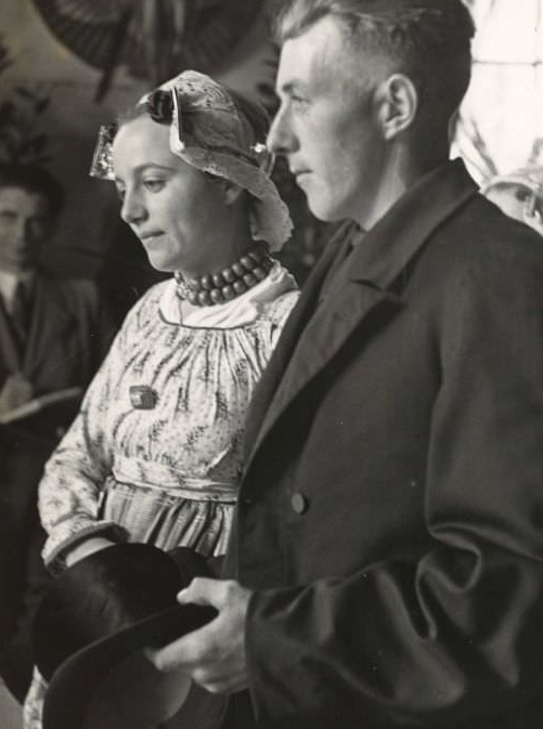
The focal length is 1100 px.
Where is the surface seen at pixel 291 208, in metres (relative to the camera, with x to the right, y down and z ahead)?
(0.02, -0.19, 1.32)

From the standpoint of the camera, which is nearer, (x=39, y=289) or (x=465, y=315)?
(x=465, y=315)

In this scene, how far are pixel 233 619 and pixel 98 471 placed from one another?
0.28m

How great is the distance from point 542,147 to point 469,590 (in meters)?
0.58

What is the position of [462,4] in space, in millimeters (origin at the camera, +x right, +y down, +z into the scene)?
(227, -428, 1311)

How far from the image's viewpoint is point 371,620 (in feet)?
4.04

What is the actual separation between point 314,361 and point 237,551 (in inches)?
9.7

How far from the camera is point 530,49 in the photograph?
1397mm

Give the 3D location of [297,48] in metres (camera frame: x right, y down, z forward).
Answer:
(0.03, -0.37, 1.28)

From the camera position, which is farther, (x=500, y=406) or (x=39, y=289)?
(x=39, y=289)

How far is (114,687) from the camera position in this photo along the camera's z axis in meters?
1.32

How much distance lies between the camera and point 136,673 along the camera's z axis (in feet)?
4.32

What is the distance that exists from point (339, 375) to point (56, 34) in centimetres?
61

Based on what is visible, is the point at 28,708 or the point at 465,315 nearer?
the point at 465,315

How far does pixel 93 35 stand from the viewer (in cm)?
146

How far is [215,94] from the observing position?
1.35 meters

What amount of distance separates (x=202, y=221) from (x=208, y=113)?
13 cm

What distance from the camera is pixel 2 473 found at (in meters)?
1.51

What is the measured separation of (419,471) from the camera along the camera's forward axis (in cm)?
123

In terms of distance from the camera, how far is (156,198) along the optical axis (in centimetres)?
135

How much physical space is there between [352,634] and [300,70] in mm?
646
